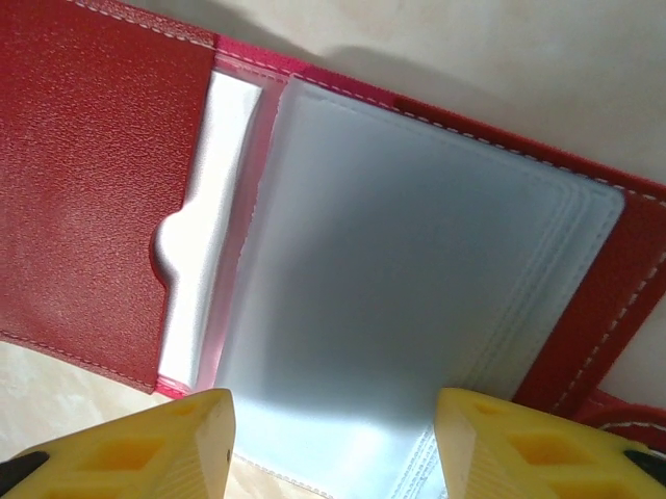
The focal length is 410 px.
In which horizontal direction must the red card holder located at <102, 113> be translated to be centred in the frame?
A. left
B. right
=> B
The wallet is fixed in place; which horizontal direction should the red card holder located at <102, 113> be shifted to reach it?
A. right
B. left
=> A
